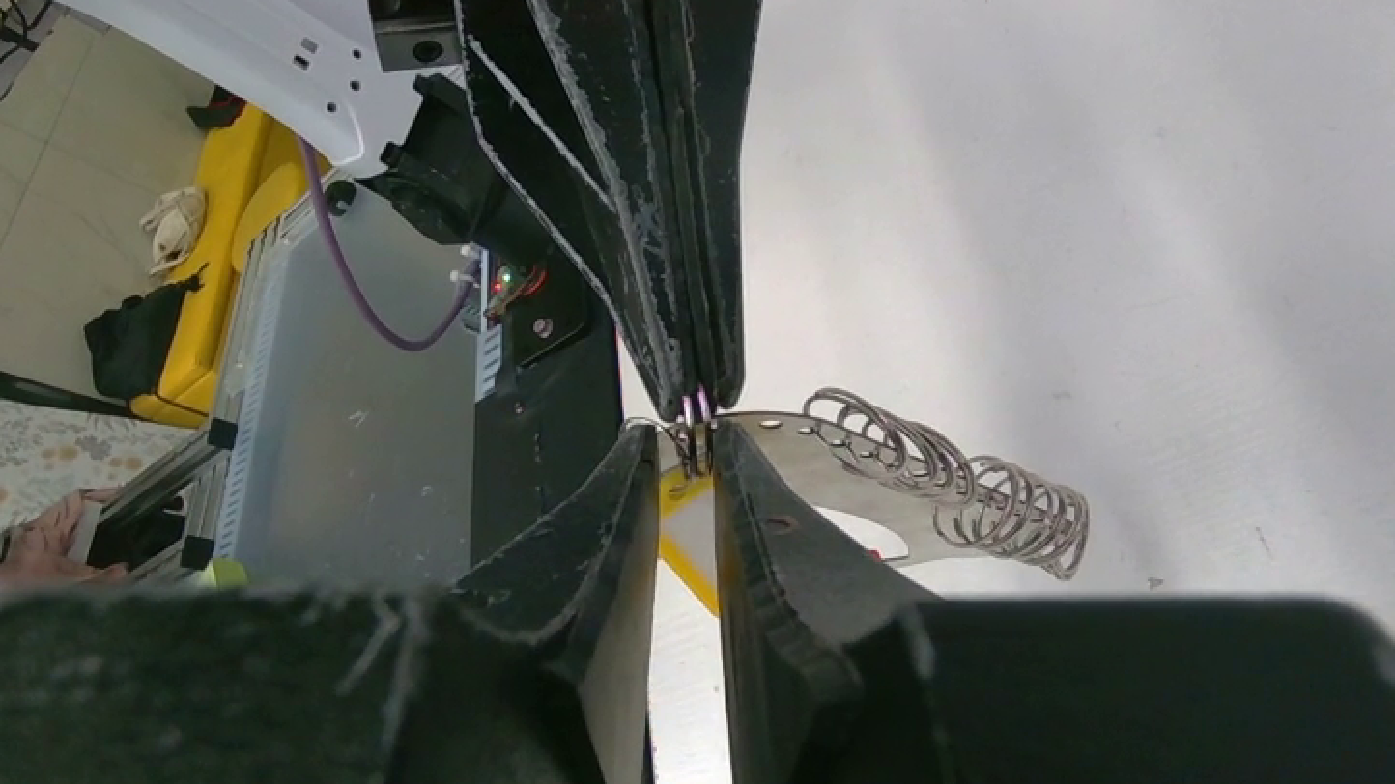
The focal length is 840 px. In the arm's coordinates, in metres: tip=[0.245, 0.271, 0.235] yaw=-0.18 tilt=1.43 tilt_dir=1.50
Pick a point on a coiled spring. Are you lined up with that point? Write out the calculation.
Coiled spring: pixel (955, 479)
Going straight down, the gripper lands at: (692, 444)
Error right in the picture ≈ 0.019 m
Error up in the picture ≈ 0.012 m, after correcting for the viewing angle (in raw pixels, the point is below the landing spot)
Picture right, in the arm's axes = (cos(yaw), sin(yaw)) = (cos(-0.18), sin(-0.18)) = (0.984, -0.179)
Picture up, in the arm's axes = (-sin(yaw), cos(yaw)) = (0.179, 0.984)
Move = error right × picture right + error up × picture up = 0.019 × (0.984, -0.179) + 0.012 × (0.179, 0.984) = (0.021, 0.008) m
Goal = tip + move = (0.245, 0.271) + (0.021, 0.008) = (0.266, 0.279) m
Distance to move = √(0.021² + 0.008²) = 0.022 m
Lined up (within 0.02 m)? 0.022 ≥ 0.02, so no
